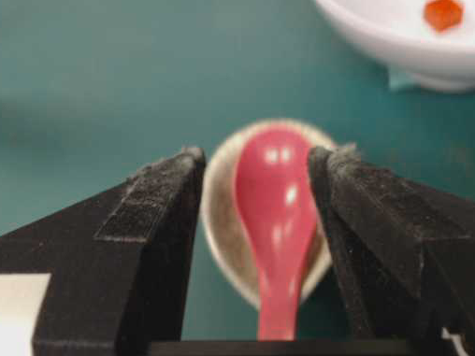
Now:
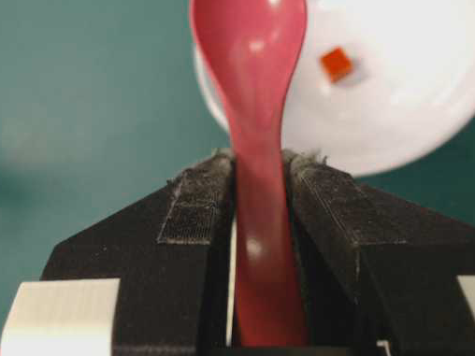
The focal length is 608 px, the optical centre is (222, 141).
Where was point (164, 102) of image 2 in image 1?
[240, 58]
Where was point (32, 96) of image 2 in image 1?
[92, 53]
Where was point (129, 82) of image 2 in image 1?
[203, 42]
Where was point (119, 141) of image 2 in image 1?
[185, 91]
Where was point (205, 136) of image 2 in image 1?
[287, 88]
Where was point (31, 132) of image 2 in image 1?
[85, 83]
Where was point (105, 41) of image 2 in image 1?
[179, 9]
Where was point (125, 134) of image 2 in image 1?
[193, 85]
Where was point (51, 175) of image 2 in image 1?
[101, 121]
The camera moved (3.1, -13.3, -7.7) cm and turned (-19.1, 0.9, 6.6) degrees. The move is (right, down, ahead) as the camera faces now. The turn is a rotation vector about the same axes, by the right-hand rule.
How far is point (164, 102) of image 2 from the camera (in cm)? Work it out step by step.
Match in image 1: (240, 58)
Lens distortion: small
Corrected for the turn = (240, 58) rotated by (19.1, -0.9, -6.6) degrees = (208, -168)
Disparity in y = -168 - 102 = -270 px
Pixels from centre = -168 - 141 = -309 px
Depth = (focal length · move down - pixels from centre · move ahead) / disparity = (608 · (-13.3) - (-309) · (-7.7)) / (-270) = (-8086.4 - 2379.3) / (-270) = -10465.7 / (-270) = 38.8 cm
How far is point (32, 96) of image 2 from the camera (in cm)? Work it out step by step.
Match in image 1: (92, 53)
Lens distortion: small
Corrected for the turn = (92, 53) rotated by (19.1, -0.9, -6.6) degrees = (44, -155)
Disparity in y = -155 - 96 = -251 px
Pixels from centre = -155 - 141 = -296 px
Depth = (focal length · move down - pixels from centre · move ahead) / disparity = (608 · (-13.3) - (-296) · (-7.7)) / (-251) = (-8086.4 - 2279.2) / (-251) = -10365.6 / (-251) = 41.3 cm
